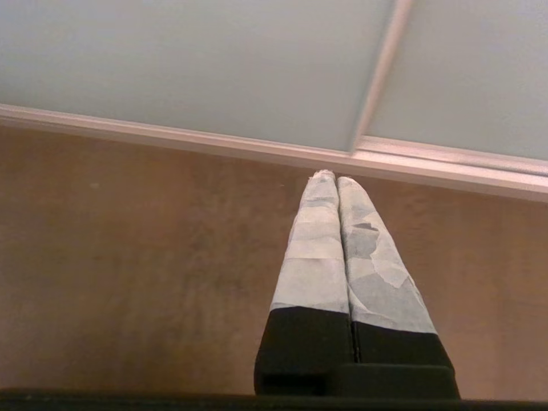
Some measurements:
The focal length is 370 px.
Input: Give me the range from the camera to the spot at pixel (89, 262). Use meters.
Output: Approx. 0.796 m
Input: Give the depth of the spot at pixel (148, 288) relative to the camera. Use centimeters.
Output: Approx. 77.7 cm
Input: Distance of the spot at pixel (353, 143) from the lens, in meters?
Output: Approx. 0.702 m
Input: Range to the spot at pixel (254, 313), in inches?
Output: Approx. 29.6 in
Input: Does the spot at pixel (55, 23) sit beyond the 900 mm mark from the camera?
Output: No
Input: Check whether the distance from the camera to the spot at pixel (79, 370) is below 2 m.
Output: Yes
